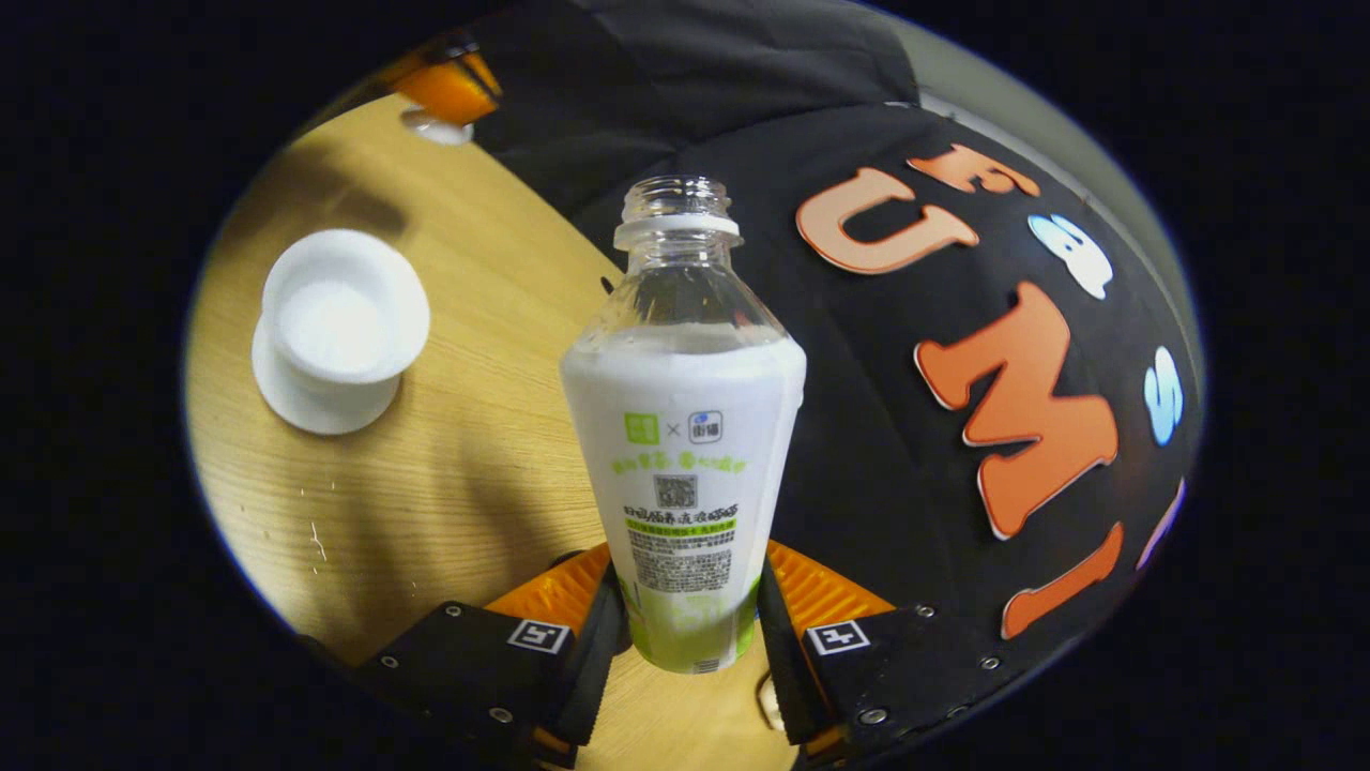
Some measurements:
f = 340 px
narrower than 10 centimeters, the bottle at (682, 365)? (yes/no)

Yes

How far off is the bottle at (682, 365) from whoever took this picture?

~6.7 centimeters

